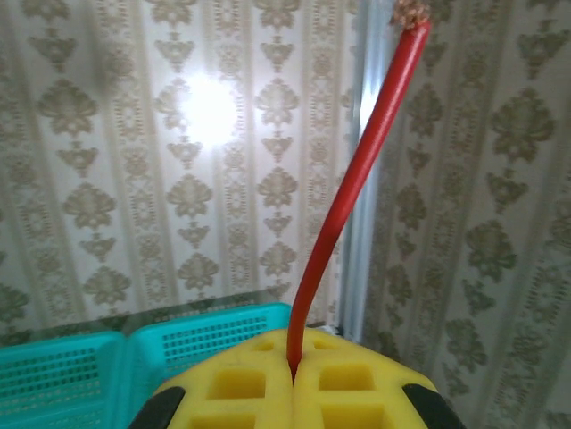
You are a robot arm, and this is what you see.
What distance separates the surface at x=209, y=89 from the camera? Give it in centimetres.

49.0 centimetres from the camera.

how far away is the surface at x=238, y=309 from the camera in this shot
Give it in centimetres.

Looks like 57.7 centimetres.

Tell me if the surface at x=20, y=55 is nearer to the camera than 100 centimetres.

yes

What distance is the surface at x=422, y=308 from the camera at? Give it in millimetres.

Estimated at 512 millimetres.

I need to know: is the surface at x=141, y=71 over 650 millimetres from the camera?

no

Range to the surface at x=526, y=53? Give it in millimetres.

Depth: 321 millimetres.

